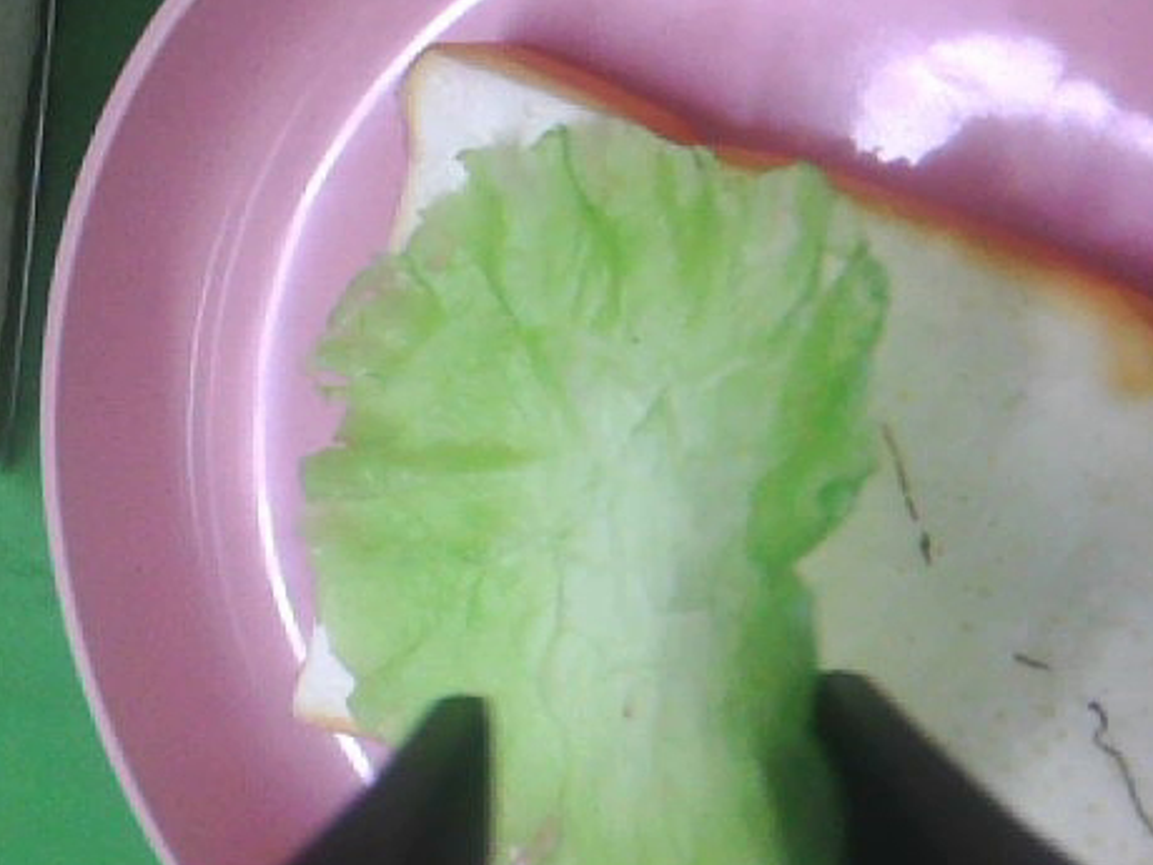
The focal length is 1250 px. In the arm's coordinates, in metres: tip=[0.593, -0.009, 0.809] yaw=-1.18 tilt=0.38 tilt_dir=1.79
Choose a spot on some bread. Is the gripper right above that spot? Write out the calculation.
Bread: pixel (1079, 623)
Where the gripper would land: (786, 544)
Error right in the picture ≈ 0.039 m
Error up in the picture ≈ 0.006 m (as if seen from straight overhead; perspective puts the point's pixel below the landing spot)
Picture right, in the arm's axes = (cos(yaw), sin(yaw)) = (cos(-1.18), sin(-1.18)) = (0.381, -0.925)
Picture up, in the arm's axes = (-sin(yaw), cos(yaw)) = (0.925, 0.381)
Move = error right · picture right + error up · picture up = 0.039 · (0.381, -0.925) + 0.006 · (0.925, 0.381) = (0.020, -0.034) m
Goal = tip + move = (0.593, -0.009) + (0.020, -0.034) = (0.613, -0.043) m
Length of the move = √(0.020² + (-0.034)²) = 0.039 m
Lined up (within 0.02 m)? 0.039 ≥ 0.02, so no
